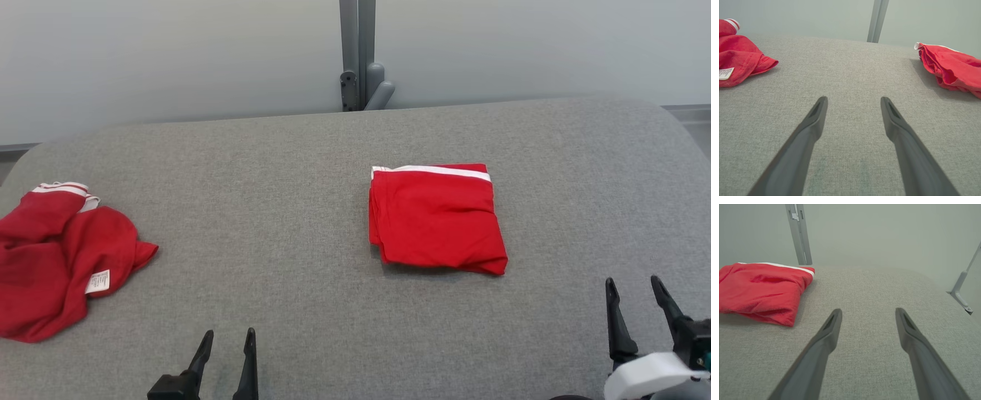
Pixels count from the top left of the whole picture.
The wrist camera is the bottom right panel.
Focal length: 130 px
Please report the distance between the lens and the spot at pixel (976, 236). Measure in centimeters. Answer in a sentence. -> The estimated depth of the spot at pixel (976, 236) from the camera is 65.6 cm.
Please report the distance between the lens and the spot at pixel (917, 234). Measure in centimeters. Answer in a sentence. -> The estimated depth of the spot at pixel (917, 234) from the camera is 64.2 cm.
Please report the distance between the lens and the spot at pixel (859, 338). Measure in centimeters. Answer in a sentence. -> The estimated depth of the spot at pixel (859, 338) from the camera is 21.4 cm.
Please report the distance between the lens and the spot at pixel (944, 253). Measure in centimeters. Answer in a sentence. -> The estimated depth of the spot at pixel (944, 253) from the camera is 70.9 cm.
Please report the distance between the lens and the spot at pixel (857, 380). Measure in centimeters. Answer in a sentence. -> The estimated depth of the spot at pixel (857, 380) from the camera is 16.9 cm.
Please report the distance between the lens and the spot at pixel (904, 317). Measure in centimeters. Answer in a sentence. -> The estimated depth of the spot at pixel (904, 317) from the camera is 9.1 cm.
